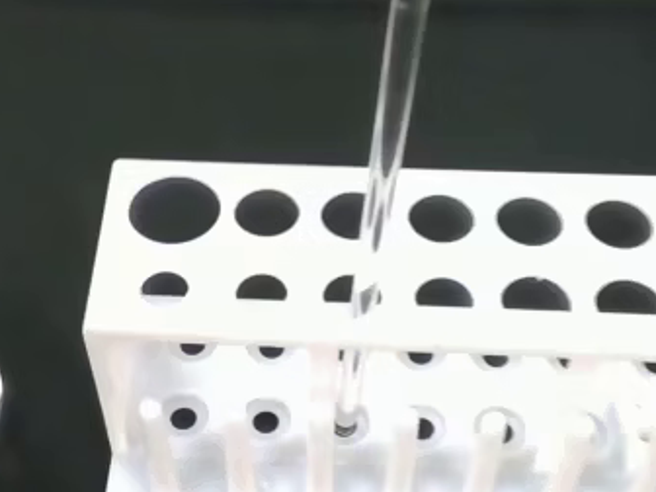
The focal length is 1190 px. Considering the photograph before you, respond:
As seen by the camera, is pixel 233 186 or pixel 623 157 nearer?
pixel 233 186

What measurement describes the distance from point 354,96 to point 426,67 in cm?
3.9

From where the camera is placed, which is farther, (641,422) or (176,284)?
(641,422)

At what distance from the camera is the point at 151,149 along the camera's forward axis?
0.524m

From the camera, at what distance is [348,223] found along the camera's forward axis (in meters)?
0.403

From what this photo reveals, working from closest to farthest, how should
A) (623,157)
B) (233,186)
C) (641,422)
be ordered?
1. (233,186)
2. (641,422)
3. (623,157)

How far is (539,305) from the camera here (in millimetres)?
388

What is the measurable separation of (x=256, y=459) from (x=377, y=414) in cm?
4.8

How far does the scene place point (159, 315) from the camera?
0.363 metres

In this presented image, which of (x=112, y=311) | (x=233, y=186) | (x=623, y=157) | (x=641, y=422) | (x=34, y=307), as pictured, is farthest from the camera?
(x=623, y=157)

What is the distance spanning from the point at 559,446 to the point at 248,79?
0.246 metres

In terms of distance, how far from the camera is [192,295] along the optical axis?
36.9 cm

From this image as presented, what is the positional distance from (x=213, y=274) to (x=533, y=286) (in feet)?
0.339

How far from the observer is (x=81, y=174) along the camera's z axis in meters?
0.514

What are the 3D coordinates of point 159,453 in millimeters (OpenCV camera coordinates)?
(-55, 67, 382)

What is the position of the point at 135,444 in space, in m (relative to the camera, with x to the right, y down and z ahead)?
(-0.067, 0.069, 0.409)

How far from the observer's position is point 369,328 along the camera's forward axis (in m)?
0.363

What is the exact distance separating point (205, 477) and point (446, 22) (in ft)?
0.877

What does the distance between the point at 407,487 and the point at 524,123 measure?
20.4 cm

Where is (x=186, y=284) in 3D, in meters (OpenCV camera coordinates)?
(-0.045, 0.012, 0.378)

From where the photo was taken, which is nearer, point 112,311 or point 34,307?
point 112,311

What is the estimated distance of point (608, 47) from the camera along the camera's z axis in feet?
1.870

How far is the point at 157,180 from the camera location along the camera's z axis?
1.304ft
